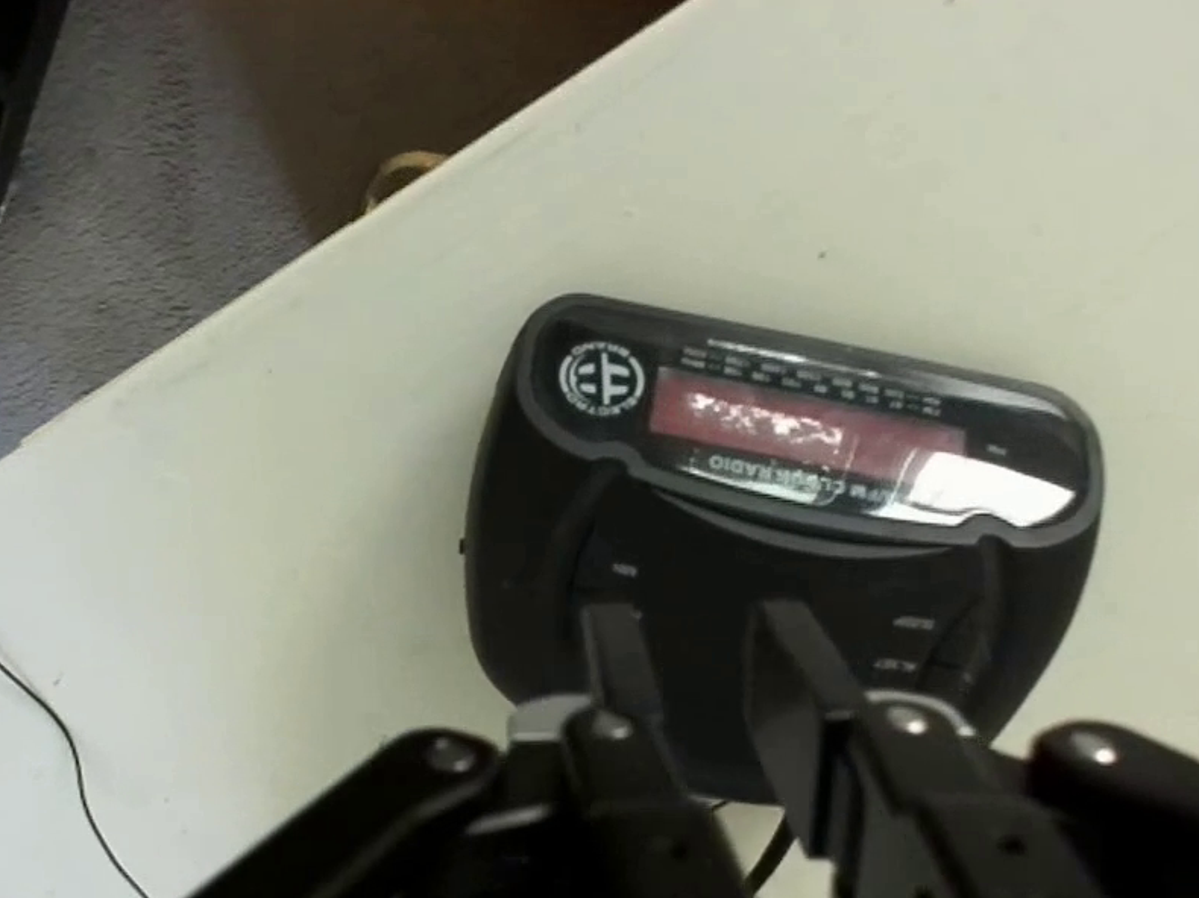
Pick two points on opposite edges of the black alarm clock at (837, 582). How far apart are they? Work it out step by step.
True span ≈ 13.3 cm
Endpoints: (469, 504), (1064, 630)
Span in pixels = sqrt((1064 - 469)^2 + (630 - 504)^2) = 608 px
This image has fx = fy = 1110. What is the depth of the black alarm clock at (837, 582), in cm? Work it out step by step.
Depth = focal length * true span / span in pixels = 1110 * 13.3 / 608 = 24.3 cm
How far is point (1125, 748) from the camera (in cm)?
11.9
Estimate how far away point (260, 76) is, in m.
0.872
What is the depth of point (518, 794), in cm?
12.2
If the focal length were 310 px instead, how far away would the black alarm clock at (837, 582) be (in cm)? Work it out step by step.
Depth = focal length * true span / span in pixels = 310 * 13.3 / 608 = 6.8 cm
